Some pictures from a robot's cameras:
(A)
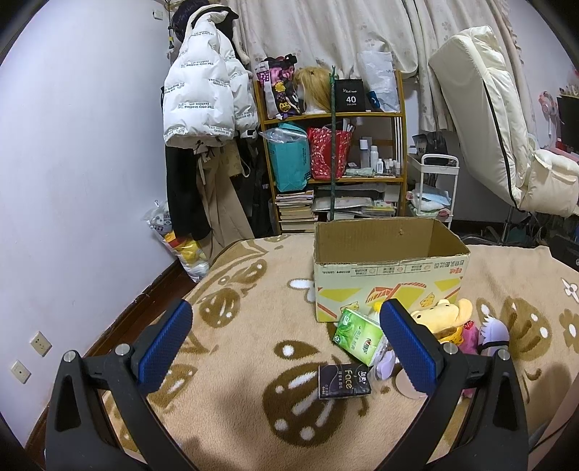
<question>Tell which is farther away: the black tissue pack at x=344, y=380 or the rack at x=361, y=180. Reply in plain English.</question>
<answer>The rack is further.</answer>
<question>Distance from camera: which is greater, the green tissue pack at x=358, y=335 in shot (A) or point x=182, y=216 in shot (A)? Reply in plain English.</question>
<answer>Point x=182, y=216 in shot (A) is further away.</answer>
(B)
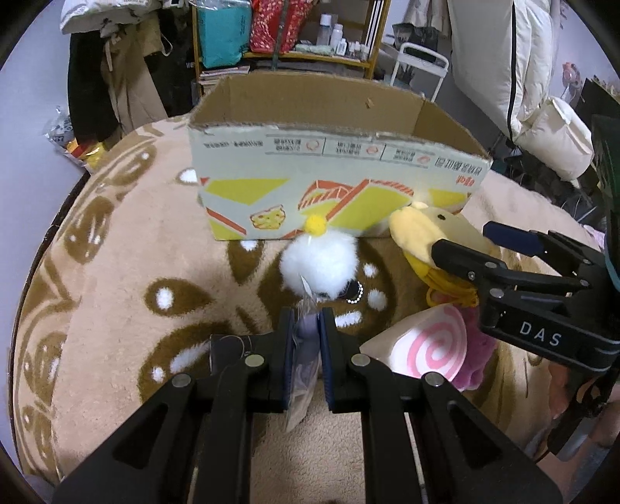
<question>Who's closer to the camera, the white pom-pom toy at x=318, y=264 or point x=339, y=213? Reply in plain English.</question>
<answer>It's the white pom-pom toy at x=318, y=264.</answer>
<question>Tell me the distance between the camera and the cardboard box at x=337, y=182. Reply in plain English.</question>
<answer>16.2 cm.</answer>
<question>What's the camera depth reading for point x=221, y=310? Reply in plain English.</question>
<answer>It's roughly 17.5 cm from the lens.</answer>
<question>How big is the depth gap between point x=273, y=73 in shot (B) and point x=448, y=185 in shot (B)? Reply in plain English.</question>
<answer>Point x=273, y=73 in shot (B) is 2.6 cm farther back.</answer>
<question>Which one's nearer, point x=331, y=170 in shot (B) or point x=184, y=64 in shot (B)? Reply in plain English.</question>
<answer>Point x=331, y=170 in shot (B) is the nearer one.</answer>
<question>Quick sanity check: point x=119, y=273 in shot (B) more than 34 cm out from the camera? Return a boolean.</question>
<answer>false</answer>
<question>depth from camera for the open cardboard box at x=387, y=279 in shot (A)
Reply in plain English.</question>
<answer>It's about 27.7 cm away.</answer>
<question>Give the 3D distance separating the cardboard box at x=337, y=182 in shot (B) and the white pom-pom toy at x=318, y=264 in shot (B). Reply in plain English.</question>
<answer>~5.9 cm</answer>
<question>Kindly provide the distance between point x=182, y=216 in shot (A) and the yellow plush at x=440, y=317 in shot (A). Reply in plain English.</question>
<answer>The distance is about 104.3 cm.</answer>
